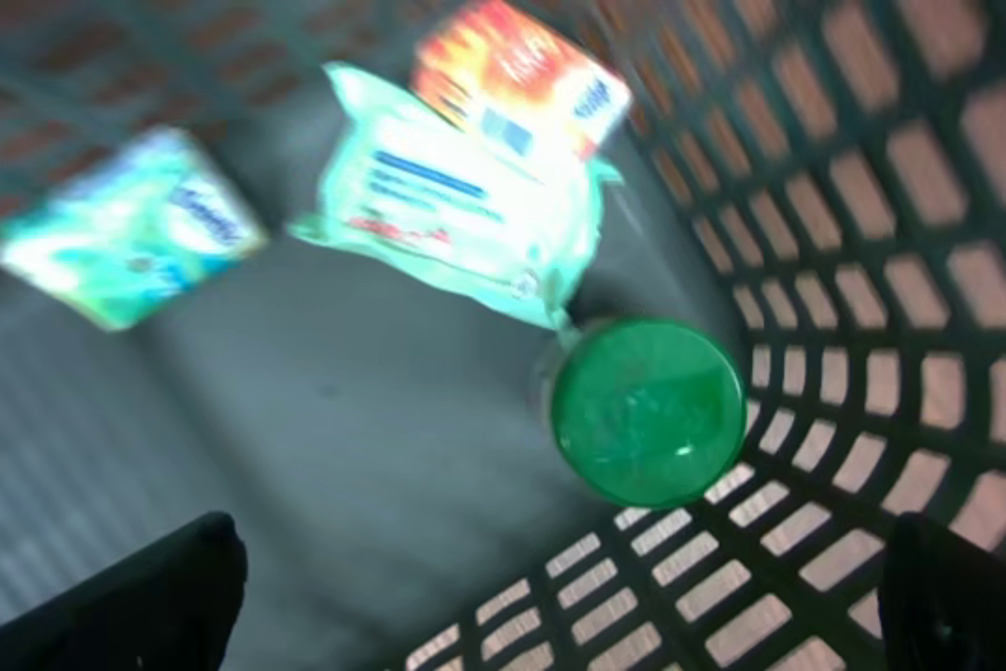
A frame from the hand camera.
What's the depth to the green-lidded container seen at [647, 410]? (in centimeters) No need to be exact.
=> Looks like 20 cm.
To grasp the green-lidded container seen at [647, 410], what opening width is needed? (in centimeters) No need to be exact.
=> I'd say 6 cm.
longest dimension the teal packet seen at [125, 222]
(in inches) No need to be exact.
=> I'd say 3 in.
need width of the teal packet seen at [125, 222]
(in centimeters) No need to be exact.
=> The teal packet seen at [125, 222]: about 5 cm.
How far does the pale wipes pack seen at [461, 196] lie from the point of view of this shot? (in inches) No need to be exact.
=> Estimated at 10 in.
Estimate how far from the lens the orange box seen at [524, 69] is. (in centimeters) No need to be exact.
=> Depth: 24 cm.
